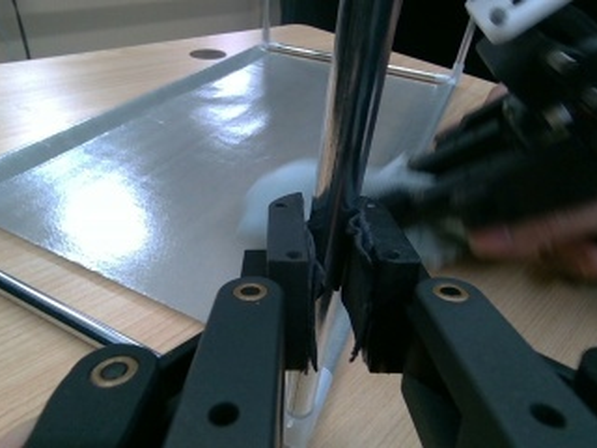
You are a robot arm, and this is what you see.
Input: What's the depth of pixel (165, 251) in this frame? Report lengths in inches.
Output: 9 in
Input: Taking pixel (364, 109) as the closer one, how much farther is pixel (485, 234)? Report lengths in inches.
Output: 4 in
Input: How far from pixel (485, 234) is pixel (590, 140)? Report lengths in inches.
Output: 2 in
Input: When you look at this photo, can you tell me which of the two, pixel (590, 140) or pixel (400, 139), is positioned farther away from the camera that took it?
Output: pixel (400, 139)
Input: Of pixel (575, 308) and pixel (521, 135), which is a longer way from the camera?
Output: pixel (575, 308)
